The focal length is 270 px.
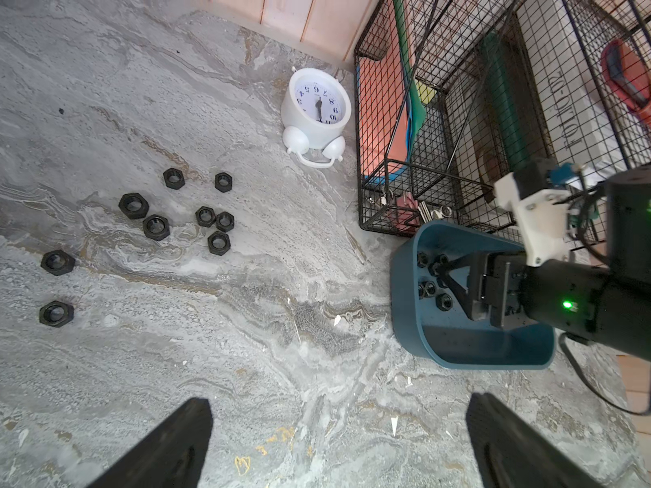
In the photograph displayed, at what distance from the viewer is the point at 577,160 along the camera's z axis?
29.1 centimetres

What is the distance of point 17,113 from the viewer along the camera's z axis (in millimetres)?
265

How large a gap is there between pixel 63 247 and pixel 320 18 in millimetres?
423

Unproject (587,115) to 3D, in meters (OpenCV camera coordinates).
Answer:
(0.289, -0.132, 0.287)

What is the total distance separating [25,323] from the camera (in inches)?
8.87

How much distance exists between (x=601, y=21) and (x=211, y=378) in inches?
25.19

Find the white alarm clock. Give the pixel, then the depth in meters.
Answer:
[317,105], 0.360 meters

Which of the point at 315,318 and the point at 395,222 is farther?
the point at 395,222

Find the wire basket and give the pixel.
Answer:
[357, 139]

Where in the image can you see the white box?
(569, 84)

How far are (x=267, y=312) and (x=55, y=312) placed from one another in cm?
16.9

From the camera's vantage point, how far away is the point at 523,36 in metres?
0.38

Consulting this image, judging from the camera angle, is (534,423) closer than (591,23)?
No

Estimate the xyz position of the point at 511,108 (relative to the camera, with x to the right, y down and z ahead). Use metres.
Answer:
(0.267, -0.181, 0.380)

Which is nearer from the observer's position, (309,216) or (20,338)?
(20,338)

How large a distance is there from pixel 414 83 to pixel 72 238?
1.171 feet

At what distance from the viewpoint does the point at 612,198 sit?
0.16m

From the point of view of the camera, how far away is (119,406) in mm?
230

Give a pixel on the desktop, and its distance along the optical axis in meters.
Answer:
(252, 337), 0.280 meters

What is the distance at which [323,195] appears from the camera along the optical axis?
359mm

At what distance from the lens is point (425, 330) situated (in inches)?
13.82
